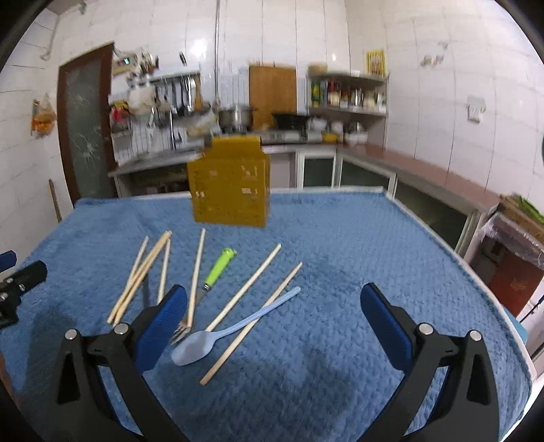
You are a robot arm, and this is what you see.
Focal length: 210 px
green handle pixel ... (x=219, y=268)
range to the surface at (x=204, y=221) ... 41.0 cm
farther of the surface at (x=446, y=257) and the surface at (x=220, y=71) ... the surface at (x=220, y=71)
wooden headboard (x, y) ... no wooden headboard visible
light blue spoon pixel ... (x=217, y=334)
